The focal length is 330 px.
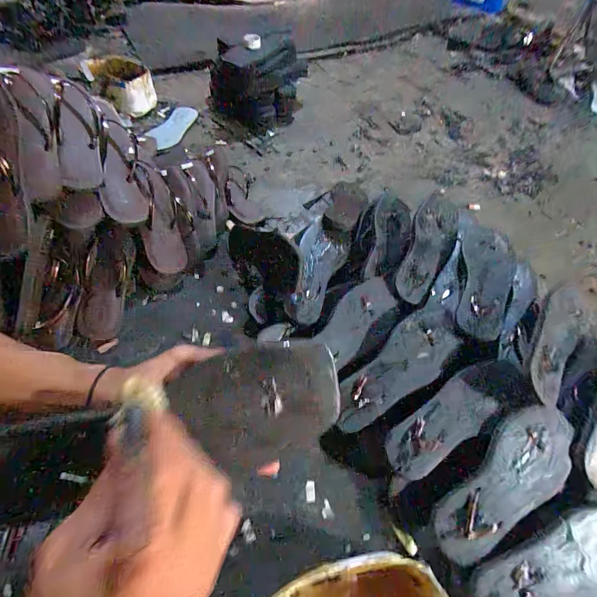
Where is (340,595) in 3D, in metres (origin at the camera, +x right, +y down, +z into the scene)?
(0.043, 0.304, 0.342)

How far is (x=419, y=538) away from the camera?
396mm

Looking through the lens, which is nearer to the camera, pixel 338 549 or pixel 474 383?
pixel 338 549

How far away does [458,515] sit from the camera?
1.297ft

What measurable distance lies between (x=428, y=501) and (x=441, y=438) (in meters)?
0.08

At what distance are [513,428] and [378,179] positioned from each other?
63.0 cm

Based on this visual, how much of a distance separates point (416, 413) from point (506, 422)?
0.369ft

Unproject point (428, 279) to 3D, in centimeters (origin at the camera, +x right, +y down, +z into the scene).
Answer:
(22.8, -3.3, 58.7)

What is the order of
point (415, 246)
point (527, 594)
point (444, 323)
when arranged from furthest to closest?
point (415, 246), point (444, 323), point (527, 594)

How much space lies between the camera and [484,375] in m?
0.47

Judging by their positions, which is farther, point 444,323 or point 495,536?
point 444,323

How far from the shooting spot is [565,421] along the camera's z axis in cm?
42.9

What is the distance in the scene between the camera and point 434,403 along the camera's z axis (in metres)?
0.46

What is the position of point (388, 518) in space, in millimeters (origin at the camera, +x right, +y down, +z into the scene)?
(112, 274, 416)

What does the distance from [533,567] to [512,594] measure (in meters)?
0.04

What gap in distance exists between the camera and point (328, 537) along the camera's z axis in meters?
0.42

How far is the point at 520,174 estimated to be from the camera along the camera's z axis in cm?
84.7

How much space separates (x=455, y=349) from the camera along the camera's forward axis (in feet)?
1.64

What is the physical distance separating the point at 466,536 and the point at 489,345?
0.25 meters

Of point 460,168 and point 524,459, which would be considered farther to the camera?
point 460,168

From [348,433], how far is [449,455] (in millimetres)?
130

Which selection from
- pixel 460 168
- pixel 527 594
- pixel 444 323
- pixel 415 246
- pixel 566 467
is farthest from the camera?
pixel 460 168

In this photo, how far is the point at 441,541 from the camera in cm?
38.8
